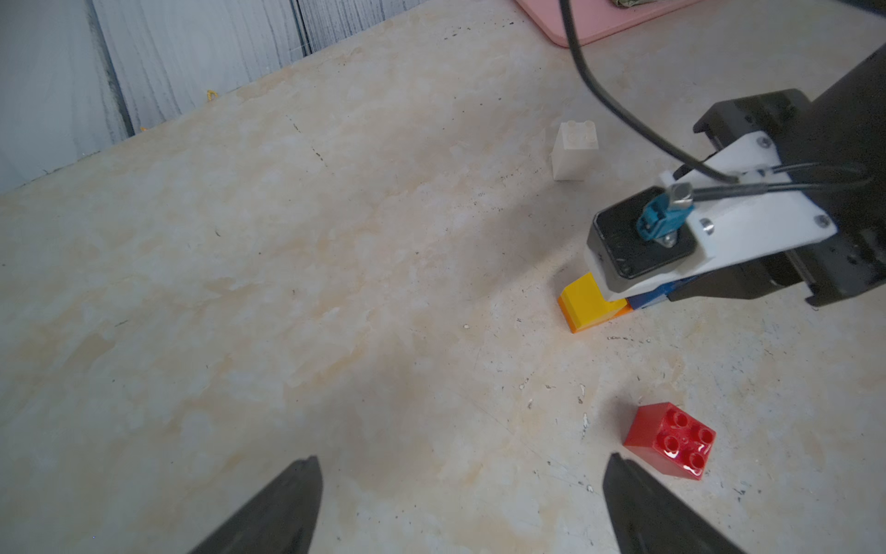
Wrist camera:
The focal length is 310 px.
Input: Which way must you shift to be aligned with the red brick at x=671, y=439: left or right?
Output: right
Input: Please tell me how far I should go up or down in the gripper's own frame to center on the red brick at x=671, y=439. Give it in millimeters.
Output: down by 78 mm
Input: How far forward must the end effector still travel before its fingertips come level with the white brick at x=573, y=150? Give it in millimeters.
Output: approx. 238 mm
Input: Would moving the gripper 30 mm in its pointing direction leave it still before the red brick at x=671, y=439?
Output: yes
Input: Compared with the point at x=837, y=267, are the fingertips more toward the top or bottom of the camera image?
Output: bottom
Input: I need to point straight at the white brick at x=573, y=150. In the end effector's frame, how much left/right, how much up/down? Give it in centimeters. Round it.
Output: right by 11 cm, up by 7 cm
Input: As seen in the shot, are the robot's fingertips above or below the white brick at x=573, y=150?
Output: below
